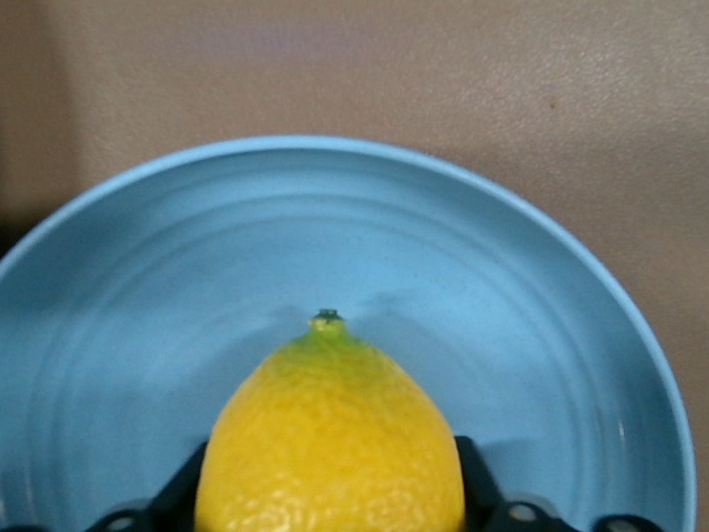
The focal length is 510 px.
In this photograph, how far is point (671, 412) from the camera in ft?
0.390

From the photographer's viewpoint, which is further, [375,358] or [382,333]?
[382,333]

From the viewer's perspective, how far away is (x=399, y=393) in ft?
0.344

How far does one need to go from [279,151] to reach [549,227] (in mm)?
63

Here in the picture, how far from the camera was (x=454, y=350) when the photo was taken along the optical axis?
5.35 inches

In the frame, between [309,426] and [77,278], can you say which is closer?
[309,426]

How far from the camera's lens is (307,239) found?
0.130 meters

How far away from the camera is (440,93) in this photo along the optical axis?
13.4cm

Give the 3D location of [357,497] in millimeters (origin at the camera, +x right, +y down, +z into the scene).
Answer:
(0, 41, 89)

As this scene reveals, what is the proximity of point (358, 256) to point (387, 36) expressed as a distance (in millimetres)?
58

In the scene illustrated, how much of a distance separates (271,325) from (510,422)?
0.233 feet

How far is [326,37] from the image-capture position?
132mm

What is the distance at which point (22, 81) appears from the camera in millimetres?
136

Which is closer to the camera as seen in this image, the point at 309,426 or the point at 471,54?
the point at 309,426

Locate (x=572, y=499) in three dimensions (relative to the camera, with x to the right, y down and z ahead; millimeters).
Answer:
(61, 66, 140)

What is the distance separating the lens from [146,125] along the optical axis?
13.7 centimetres

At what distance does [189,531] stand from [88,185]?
0.310 ft

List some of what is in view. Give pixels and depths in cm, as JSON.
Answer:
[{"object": "yellow lemon", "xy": [329, 457], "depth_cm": 9.2}, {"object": "blue plate", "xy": [133, 308], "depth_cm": 13.4}]
